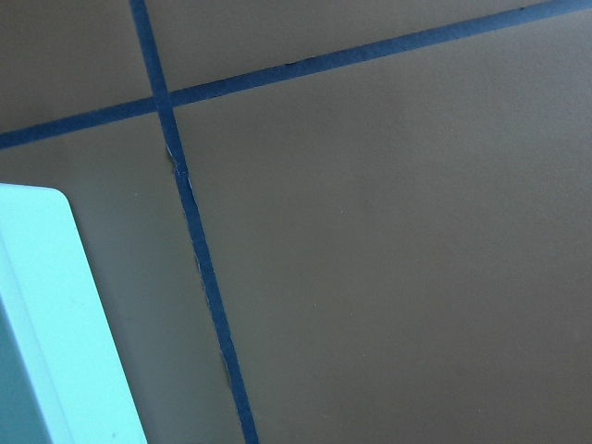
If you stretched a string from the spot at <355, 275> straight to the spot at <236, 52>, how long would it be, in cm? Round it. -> Roughly 17 centimetres.
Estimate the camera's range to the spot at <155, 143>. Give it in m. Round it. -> It's 0.29 metres away.
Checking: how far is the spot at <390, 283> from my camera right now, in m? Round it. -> Somewhere near 0.30 metres.
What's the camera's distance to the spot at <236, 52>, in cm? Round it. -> The camera is 28 centimetres from the spot at <236, 52>.
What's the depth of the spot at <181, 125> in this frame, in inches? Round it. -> Estimated at 11 inches.
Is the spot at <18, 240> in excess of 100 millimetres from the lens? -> yes
